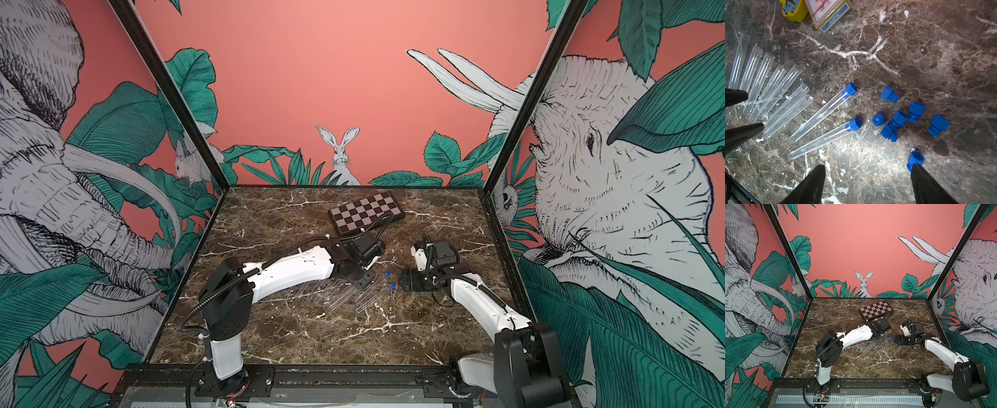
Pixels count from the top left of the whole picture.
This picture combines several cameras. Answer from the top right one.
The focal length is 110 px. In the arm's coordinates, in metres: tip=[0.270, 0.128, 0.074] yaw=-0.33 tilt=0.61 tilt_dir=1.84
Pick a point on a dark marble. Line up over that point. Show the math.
Dark marble: pixel (969, 71)
Spot straight below the gripper: (884, 146)
Error right in the image ≈ 0.091 m
Error up in the image ≈ 0.085 m
Image right, in the arm's axes = (cos(yaw), sin(yaw)) = (cos(-0.33), sin(-0.33)) = (0.946, -0.324)
Image up, in the arm's axes = (-sin(yaw), cos(yaw)) = (0.324, 0.946)
Move = error right · image right + error up · image up = 0.091 · (0.946, -0.324) + 0.085 · (0.324, 0.946) = (0.114, 0.051) m
New position = tip + move = (0.270, 0.128) + (0.114, 0.051) = (0.384, 0.179) m
Distance to move = √(0.114² + 0.051²) = 0.125 m
Lined up before the move (within 0.02 m)? 0.125 ≥ 0.02, so no
